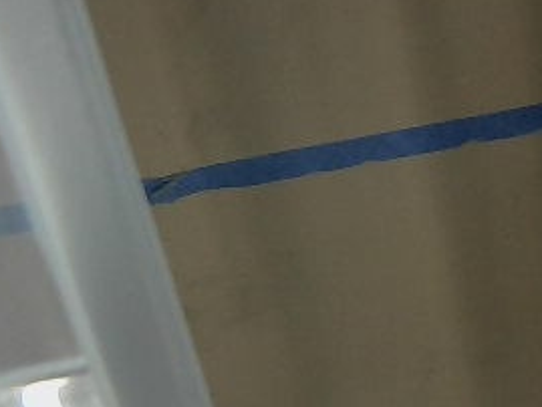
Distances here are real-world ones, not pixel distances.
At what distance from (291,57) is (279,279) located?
0.264 feet

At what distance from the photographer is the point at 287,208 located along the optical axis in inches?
12.74

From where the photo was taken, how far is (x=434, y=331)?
0.341 m

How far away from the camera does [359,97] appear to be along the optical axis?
308 mm

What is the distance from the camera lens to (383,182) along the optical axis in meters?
0.319

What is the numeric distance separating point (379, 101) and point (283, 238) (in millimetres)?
60

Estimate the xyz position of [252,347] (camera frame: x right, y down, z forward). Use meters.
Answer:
(-0.006, 0.053, 0.345)

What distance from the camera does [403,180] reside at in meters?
0.319

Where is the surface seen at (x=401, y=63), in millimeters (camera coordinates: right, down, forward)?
(43, -46, 303)

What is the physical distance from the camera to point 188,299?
33.7 centimetres

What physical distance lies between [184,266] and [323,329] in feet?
0.182

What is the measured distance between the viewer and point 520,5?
0.967 ft

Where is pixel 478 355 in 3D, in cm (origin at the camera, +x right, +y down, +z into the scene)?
(7.8, 5.7, 34.5)

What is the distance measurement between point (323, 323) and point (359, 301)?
0.052ft

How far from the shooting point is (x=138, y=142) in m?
0.316

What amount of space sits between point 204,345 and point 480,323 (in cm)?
10.1

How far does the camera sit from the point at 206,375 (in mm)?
349

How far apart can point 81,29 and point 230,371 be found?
0.134 meters
